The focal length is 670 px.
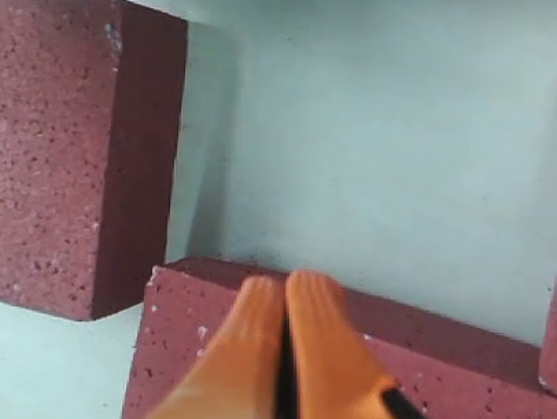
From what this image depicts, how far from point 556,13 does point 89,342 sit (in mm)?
233

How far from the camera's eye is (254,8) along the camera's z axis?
10.56 inches

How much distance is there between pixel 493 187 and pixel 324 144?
6.5 cm

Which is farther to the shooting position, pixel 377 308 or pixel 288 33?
pixel 288 33

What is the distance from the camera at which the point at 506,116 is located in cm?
23.5

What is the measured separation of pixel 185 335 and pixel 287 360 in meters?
0.135

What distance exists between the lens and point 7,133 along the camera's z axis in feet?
0.841

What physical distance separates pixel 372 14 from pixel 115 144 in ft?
0.351

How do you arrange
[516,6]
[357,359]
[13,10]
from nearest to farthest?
[357,359]
[516,6]
[13,10]

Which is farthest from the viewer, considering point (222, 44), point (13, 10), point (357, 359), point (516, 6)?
point (222, 44)

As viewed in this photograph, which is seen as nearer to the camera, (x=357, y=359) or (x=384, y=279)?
(x=357, y=359)

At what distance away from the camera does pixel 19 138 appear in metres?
0.254

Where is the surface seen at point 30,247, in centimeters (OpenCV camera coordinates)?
(-9.1, 1.4, 25.5)

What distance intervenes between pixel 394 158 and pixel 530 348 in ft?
0.260

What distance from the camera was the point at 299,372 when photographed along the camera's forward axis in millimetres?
89

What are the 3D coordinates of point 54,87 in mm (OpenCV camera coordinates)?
(-82, -45, 247)

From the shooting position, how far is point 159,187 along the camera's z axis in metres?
0.277

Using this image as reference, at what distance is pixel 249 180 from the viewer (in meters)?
0.274

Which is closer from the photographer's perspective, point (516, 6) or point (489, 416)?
point (489, 416)

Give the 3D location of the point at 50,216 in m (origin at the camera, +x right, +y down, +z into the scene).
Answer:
(-0.083, 0.002, 0.251)

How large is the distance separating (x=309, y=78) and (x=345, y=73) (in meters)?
0.015

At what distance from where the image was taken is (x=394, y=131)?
25.0 cm

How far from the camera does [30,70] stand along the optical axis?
250mm
